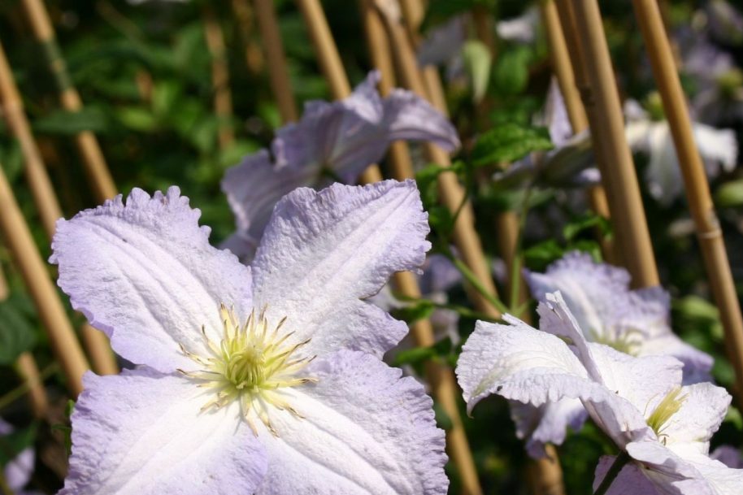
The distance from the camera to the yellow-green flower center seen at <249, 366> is 356 millimetres.
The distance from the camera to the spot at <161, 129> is 814 millimetres.
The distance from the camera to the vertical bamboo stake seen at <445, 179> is 538 millimetres.
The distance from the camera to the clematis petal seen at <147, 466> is 328 millimetres.
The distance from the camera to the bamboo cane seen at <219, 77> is 871 millimetres.
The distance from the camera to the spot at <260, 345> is 358 millimetres.
